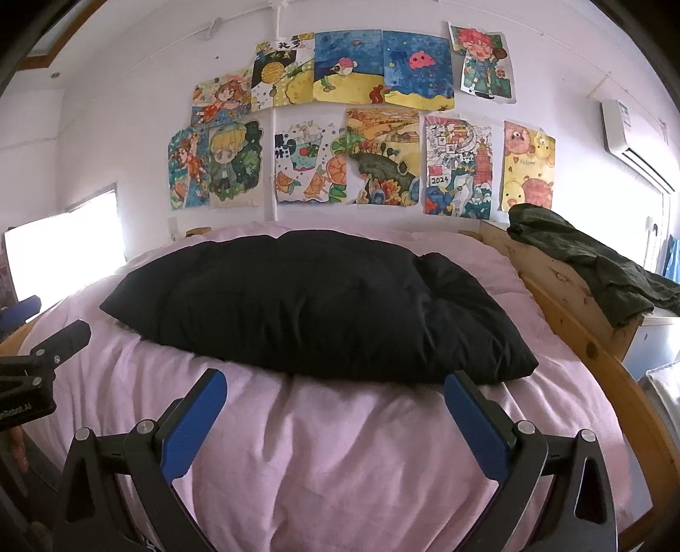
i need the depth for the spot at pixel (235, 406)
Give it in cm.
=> Around 20.9 centimeters
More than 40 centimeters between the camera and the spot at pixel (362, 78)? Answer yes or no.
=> Yes
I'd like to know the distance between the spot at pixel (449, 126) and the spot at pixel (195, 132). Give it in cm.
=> Around 100.9 centimeters
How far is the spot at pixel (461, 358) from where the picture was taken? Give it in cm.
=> Around 19.4 centimeters
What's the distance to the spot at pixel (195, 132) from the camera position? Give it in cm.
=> Around 82.6 centimeters
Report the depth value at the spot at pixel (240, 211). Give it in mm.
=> Around 950 millimeters
